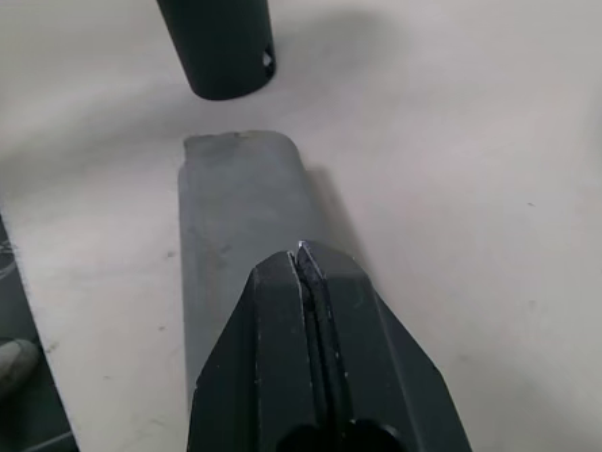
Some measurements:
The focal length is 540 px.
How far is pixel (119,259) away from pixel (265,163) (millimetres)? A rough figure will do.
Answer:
About 88mm
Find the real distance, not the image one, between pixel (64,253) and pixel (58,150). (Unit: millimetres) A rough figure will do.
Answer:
About 99mm
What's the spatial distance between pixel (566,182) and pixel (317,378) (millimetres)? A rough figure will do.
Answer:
About 209mm
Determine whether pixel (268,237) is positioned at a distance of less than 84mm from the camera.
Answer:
No
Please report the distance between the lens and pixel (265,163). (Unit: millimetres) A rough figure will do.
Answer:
About 251mm
